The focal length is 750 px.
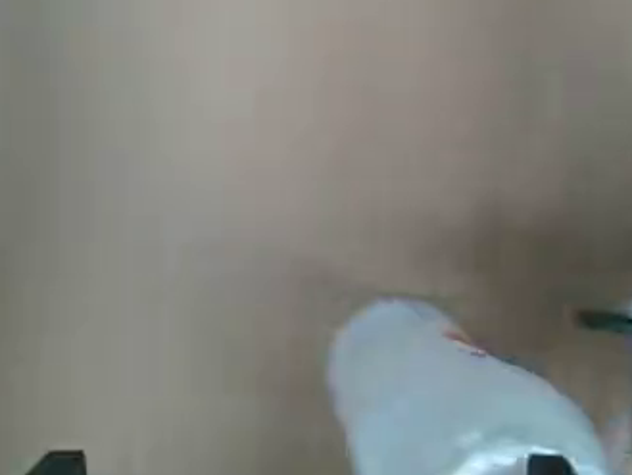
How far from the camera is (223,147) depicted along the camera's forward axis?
453 mm

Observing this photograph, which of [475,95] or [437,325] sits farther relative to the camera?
[475,95]

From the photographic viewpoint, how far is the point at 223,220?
0.456 m

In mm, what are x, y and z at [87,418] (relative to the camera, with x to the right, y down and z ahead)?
(-137, 109, 457)

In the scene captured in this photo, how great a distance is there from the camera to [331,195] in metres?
0.458

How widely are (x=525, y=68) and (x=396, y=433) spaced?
27.3 centimetres

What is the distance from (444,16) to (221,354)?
0.249m

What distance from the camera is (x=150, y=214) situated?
0.453 meters

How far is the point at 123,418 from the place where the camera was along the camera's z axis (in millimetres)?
459

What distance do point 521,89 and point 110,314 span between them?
28.8 cm

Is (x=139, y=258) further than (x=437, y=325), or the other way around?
(x=139, y=258)

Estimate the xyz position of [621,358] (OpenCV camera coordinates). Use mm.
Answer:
(197, 78, 473)

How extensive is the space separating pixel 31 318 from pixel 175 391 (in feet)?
0.315

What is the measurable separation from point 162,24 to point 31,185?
0.123 m

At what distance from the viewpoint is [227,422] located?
18.19 inches

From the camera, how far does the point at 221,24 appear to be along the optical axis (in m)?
0.449

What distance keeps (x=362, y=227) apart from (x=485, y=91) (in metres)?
0.115

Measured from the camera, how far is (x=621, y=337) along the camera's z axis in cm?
47.2

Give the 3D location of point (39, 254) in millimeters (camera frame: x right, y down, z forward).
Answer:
(-164, 10, 451)

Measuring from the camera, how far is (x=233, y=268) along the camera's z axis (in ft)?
1.501

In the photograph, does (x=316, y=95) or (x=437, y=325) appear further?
(x=316, y=95)
